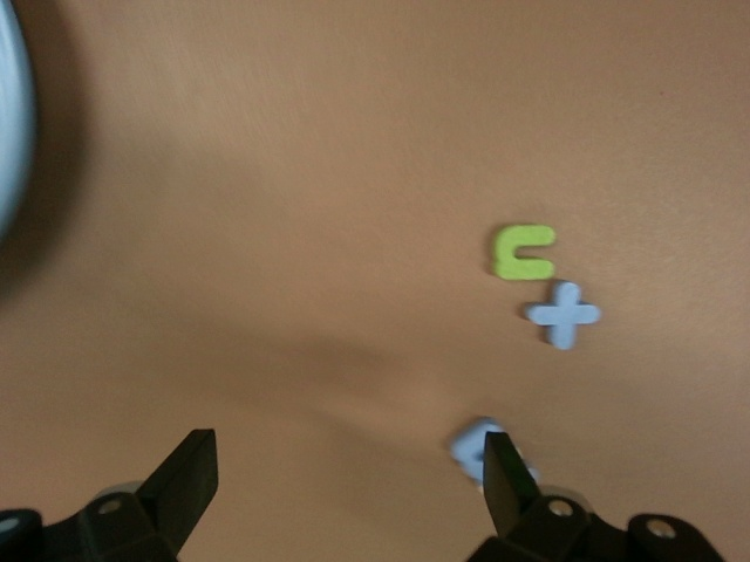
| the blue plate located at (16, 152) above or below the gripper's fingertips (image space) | Above. |
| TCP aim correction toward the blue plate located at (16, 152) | 12.5cm left, then 11.1cm up. |
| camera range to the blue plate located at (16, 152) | 16.8cm. |
